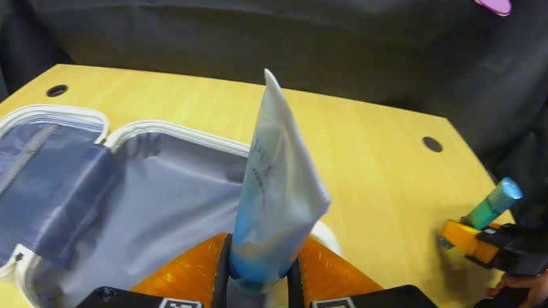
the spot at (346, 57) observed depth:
46.5 cm
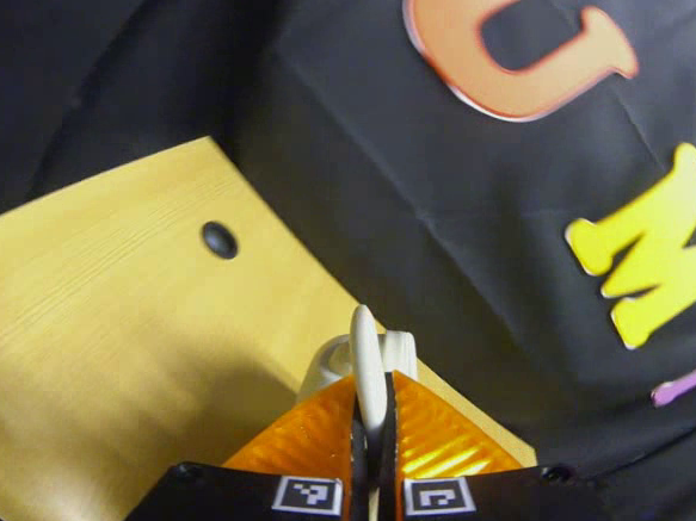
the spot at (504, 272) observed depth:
52.9 cm
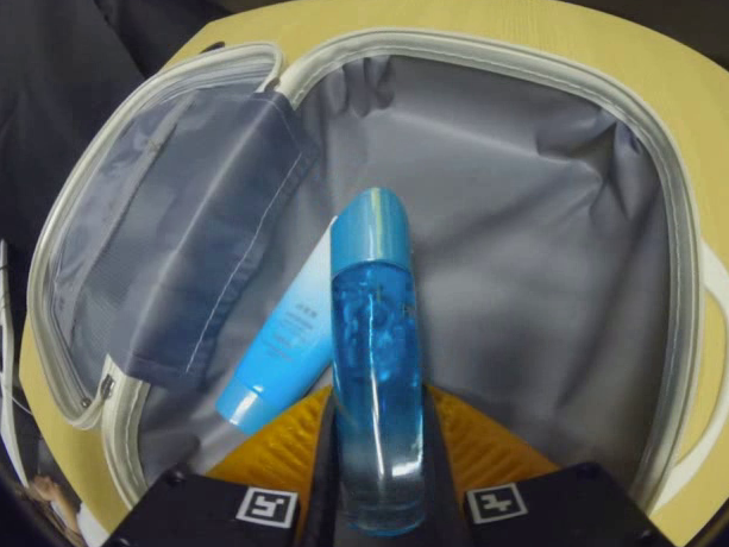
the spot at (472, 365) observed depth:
16.1 cm
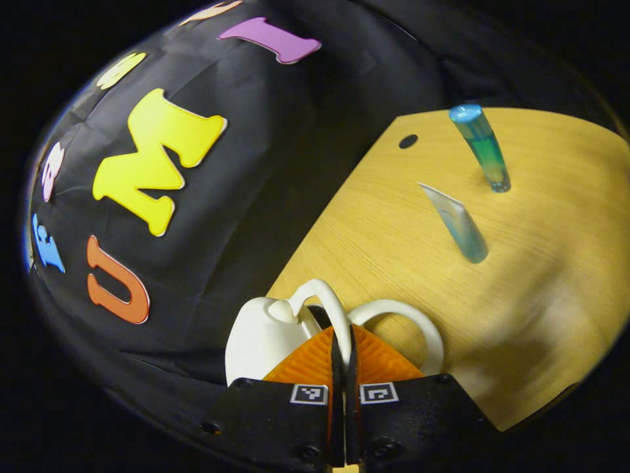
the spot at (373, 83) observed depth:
39.5 cm
